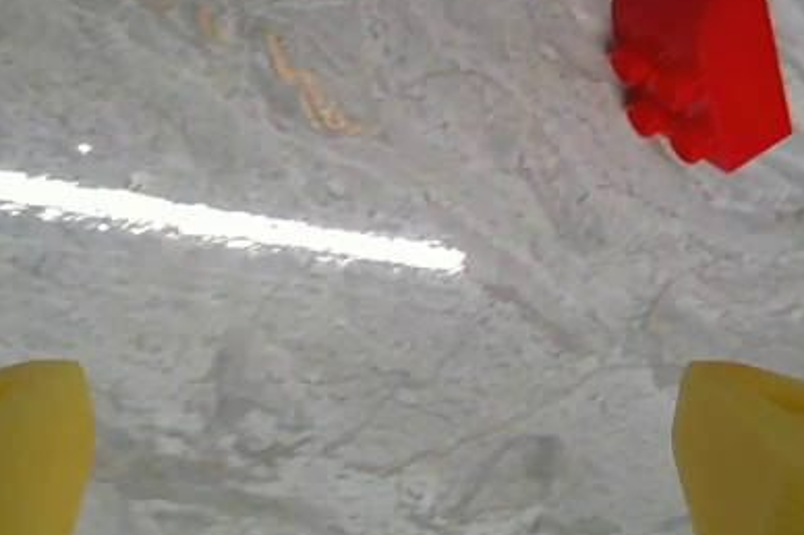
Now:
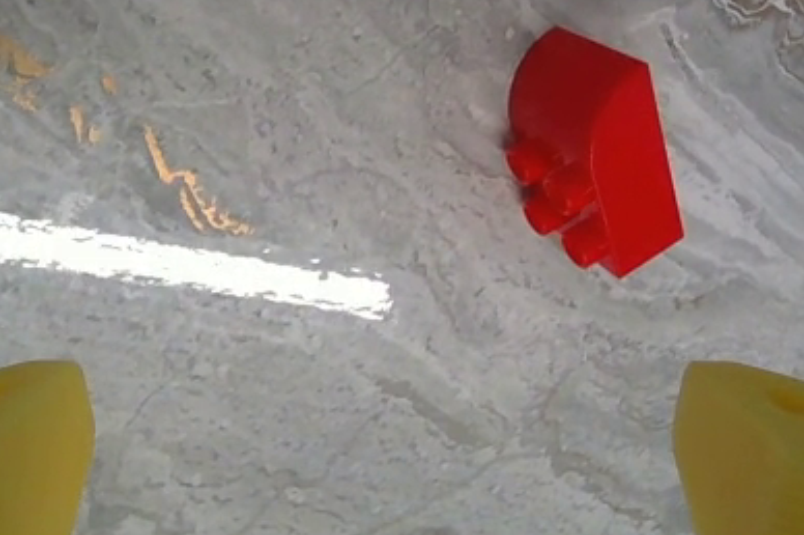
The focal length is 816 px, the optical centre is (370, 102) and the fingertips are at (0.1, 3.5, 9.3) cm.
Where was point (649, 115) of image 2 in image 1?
[759, 6]
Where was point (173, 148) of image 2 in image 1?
[292, 48]
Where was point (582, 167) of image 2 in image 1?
[690, 60]
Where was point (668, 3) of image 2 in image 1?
out of view
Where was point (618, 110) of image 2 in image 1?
[726, 2]
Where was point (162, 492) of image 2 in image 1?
[283, 388]
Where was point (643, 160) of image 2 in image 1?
[752, 52]
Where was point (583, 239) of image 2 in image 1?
[690, 134]
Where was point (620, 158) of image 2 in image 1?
[728, 50]
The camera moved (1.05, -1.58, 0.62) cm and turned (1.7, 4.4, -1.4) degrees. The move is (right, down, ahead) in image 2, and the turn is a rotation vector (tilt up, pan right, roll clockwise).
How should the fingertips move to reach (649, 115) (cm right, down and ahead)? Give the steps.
Same point in image 1: (759, 6)
Lens distortion: small
Corrected for the turn = (759, 6) rotated by (-1.7, -4.4, 1.4) degrees = (686, 42)
Parallax in y = 42 - 115 = -73 px
Pixels from centre = 42 - 102 = -60 px
Depth = (focal length * move down - pixels from centre * move ahead) / parallax = (816 * (-1.58) - (-60) * 0.62) / (-73) = (-1289.28 - (-37.2)) / (-73) = -1252.08 / (-73) = 17.2 cm
Right of the camera = (x - centre x) * depth / focal length = (649 - 370) * 17.2 / 816 = 5.9 cm
Down from the camera = (y - centre y) * depth / focal length = (115 - 102) * 17.2 / 816 = 0.3 cm
Offset = (right, down, depth) - fingertips = (5.9, 0.3, 17.2) - (0.1, 3.5, 9.3) = (5.8, -3.2, 7.9) cm
Is that point where the fingertips would close? no
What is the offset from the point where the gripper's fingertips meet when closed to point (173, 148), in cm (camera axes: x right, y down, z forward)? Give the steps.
Same point in image 1: (292, 48)
Lens distortion: small
Corrected for the turn = (292, 48) rotated by (-1.7, -4.4, 1.4) degrees = (229, 69)
Parallax in y = 69 - 148 = -79 px
Pixels from centre = 69 - 102 = -33 px
Depth = (focal length * move down - pixels from centre * move ahead) / parallax = (816 * (-1.58) - (-33) * 0.62) / (-79) = (-1289.28 - (-20.46)) / (-79) = -1268.82 / (-79) = 16.1 cm
Right of the camera = (x - centre x) * depth / focal length = (173 - 370) * 16.1 / 816 = -3.9 cm
Down from the camera = (y - centre y) * depth / focal length = (148 - 102) * 16.1 / 816 = 0.9 cm
Offset = (right, down, depth) - fingertips = (-3.9, 0.9, 16.1) - (0.1, 3.5, 9.3) = (-4.0, -2.6, 6.8) cm
Is that point where the fingertips would close? no
